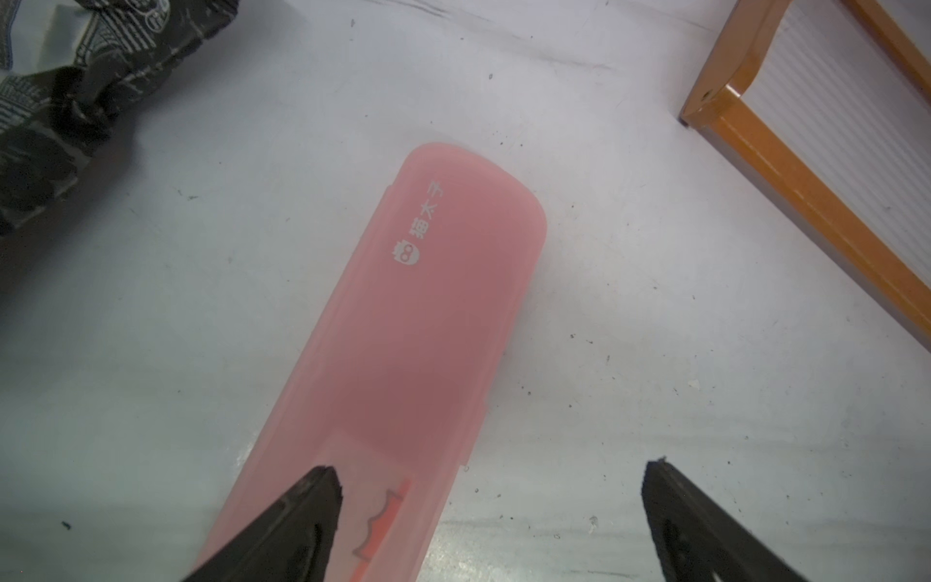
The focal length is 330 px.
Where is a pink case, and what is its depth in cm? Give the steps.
Pixel: (379, 407)
Edges: (307, 344), (478, 431)
Span in pixels = sqrt((478 - 307)^2 + (431 - 344)^2) = 192 px
True span: about 8.4 cm
Depth = focal length * true span / span in pixels = 330 * 8.4 / 192 = 14.4 cm
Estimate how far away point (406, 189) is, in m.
0.15
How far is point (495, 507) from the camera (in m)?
0.15
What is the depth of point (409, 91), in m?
0.16
